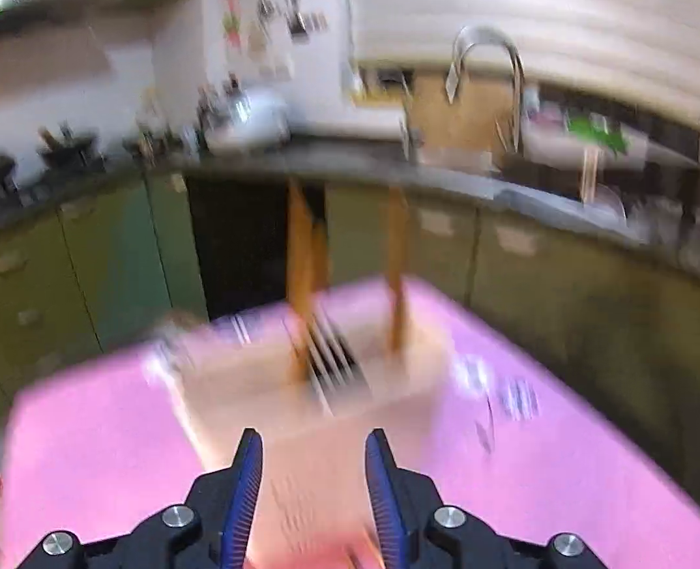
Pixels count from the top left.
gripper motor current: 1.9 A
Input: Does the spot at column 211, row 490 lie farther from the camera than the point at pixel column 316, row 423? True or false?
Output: false
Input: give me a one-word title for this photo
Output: kitchen
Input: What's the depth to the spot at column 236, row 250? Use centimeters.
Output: 132 cm
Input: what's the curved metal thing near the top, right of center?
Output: a faucet
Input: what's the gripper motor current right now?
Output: the gripper motor is reading 1.9 A.
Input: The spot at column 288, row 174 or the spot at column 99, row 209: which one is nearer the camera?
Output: the spot at column 288, row 174
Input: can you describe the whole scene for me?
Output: it's a blurry view of a room with green cabinets, a dark countertop and a tall curved faucet. in front there's a pink tabletop with a pale container on it holding some upright utensils. two dark gripper fingers poke in from the bottom.
